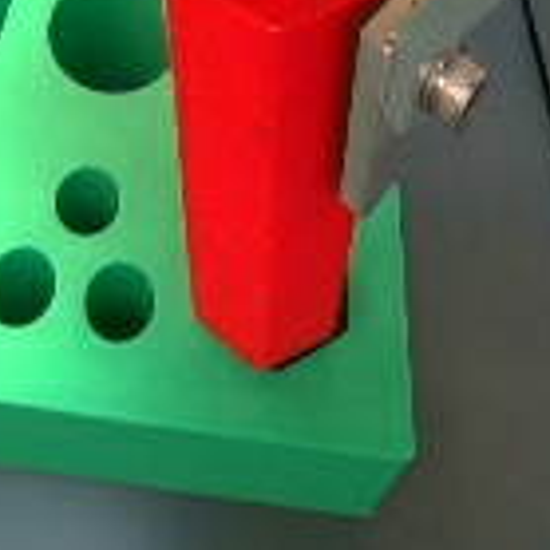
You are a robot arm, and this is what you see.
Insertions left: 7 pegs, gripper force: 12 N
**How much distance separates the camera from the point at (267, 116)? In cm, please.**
12.1

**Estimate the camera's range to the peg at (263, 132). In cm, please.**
12.4

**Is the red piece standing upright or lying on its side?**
Standing upright

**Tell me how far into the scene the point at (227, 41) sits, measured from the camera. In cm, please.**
11.6

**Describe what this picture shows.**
A metal gripper finger is beside a red angular peg that stands at a hole in a green block with several round holes, on a dark grey surface.

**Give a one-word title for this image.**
Insertion

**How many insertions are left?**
7 pegs

